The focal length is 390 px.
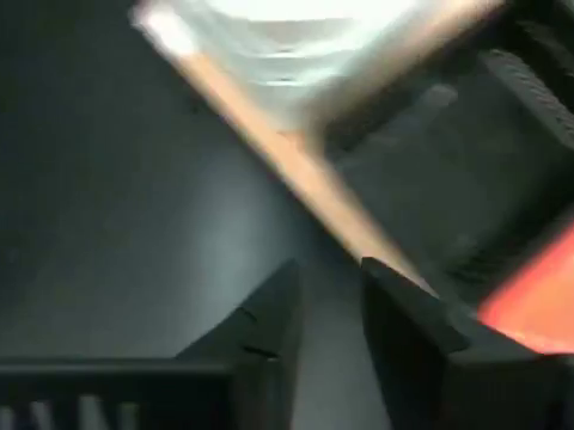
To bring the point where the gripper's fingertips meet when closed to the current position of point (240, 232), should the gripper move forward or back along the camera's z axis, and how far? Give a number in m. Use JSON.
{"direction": "forward", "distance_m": 0.290}

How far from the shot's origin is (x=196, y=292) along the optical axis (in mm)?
389

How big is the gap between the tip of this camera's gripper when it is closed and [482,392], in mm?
62

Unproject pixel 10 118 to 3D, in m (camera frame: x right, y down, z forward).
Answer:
(-0.293, -0.102, 0.422)

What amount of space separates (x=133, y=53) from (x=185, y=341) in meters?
0.313

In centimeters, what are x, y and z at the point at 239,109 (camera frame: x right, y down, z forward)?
(-3.3, -7.4, 27.5)

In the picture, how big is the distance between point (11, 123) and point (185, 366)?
48.9 centimetres

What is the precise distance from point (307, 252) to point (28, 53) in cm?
37.6

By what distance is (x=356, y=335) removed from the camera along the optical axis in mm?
381

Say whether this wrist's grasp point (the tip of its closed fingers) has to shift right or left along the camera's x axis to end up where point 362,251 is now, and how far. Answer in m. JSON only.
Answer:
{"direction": "right", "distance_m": 0.036}

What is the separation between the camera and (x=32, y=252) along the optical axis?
1.302ft

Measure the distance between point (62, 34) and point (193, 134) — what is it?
0.191 metres

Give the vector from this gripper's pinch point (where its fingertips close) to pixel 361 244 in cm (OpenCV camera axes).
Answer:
(3.5, 0.1, 15.0)

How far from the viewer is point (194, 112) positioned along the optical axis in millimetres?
422

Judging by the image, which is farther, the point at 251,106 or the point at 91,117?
the point at 91,117

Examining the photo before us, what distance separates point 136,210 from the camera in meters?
0.404

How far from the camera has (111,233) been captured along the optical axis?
15.74 inches

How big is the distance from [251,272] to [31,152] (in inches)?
10.35

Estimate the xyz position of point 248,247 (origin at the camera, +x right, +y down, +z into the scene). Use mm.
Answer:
(-39, 33, 396)

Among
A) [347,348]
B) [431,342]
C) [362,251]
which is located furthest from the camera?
[347,348]

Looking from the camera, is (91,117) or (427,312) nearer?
(427,312)

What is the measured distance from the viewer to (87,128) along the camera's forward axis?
420 millimetres

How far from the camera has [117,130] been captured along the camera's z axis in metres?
0.419

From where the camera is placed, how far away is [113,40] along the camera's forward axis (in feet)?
1.440

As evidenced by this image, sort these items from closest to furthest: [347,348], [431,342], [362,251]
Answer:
[431,342]
[362,251]
[347,348]

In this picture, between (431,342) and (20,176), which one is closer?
(431,342)

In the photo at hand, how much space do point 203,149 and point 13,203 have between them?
0.199 metres
